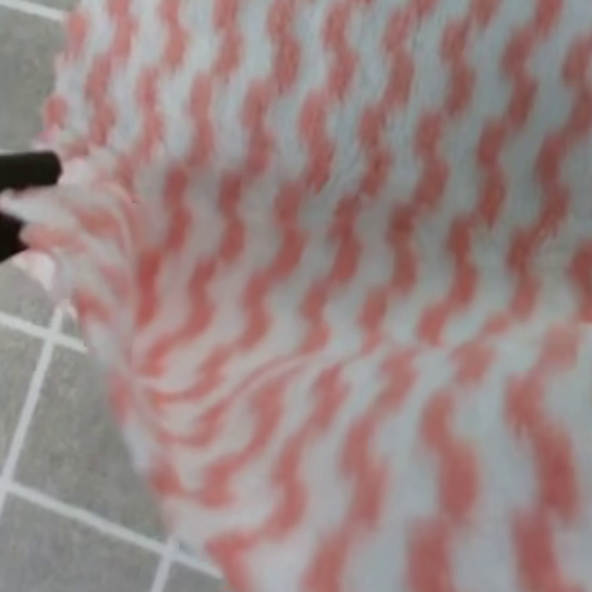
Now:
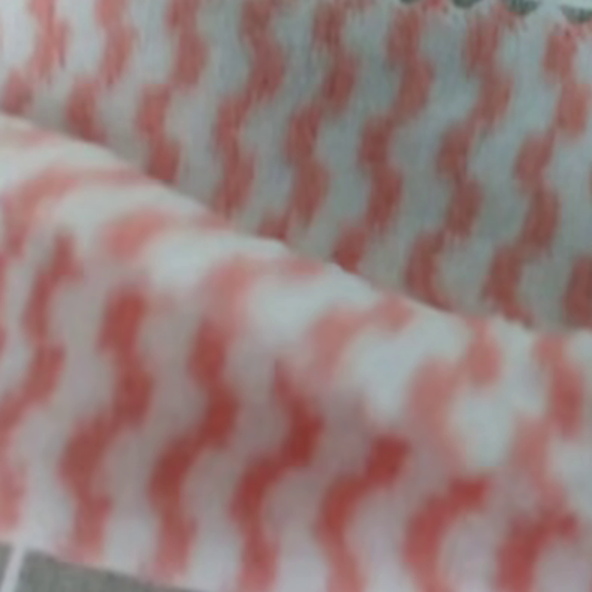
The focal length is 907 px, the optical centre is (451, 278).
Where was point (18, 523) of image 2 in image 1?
hidden
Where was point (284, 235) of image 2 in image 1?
[465, 35]
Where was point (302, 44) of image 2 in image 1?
out of view
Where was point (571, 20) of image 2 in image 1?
out of view
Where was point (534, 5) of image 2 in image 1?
out of view
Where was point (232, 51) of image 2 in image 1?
out of view
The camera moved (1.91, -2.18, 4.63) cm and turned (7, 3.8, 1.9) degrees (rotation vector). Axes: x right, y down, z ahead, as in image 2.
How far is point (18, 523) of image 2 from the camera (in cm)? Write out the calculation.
In image 1: hidden, so can't triangulate
Depth ≈ 16.1 cm
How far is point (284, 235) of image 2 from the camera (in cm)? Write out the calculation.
In image 1: (465, 35)
Lens distortion: small
With the camera's turn undone = (465, 35) rotated by (-7, -3.8, -1.9) degrees = (399, 151)
Shift in x = 399 - 284 = 115 px
Pixels from centre = 399 - 451 = -52 px
Depth = (focal length · move right - pixels from centre · move ahead) / shift = (907 · 1.91 - (-52) · 4.63) / 115 = (1732.37 - (-240.76)) / 115 = 1973.13 / 115 = 17.2 cm
